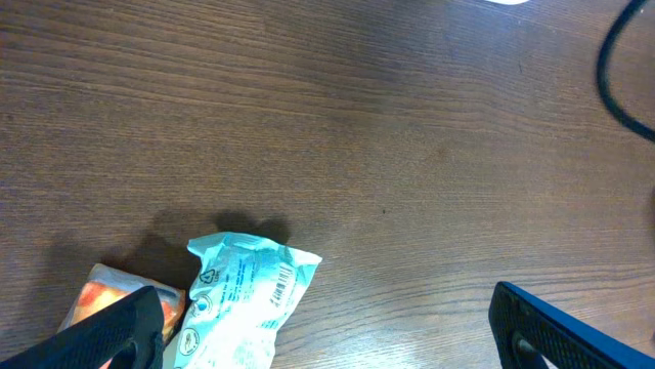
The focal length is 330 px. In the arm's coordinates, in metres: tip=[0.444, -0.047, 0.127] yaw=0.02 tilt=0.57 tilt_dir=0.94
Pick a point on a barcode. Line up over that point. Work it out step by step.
Barcode: pixel (285, 272)
Where the gripper would land: (258, 237)
Offset right in the image ≈ 0.016 m
Offset up in the image ≈ -0.021 m
Image right, in the arm's axes = (cos(yaw), sin(yaw)) = (cos(0.02), sin(0.02)) = (1.000, 0.020)
Image up, in the arm's axes = (-sin(yaw), cos(yaw)) = (-0.020, 1.000)
Move = offset right * image right + offset up * image up = 0.016 * (1.000, 0.020) + (-0.021) * (-0.020, 1.000) = (0.016, -0.021) m
Goal = tip + move = (0.444, -0.047) + (0.016, -0.021) = (0.460, -0.068) m
Length of the move = sqrt(0.016^2 + (-0.021)^2) = 0.026 m
Lined up before moving (within 0.02 m)? 0.026 >= 0.02, so no
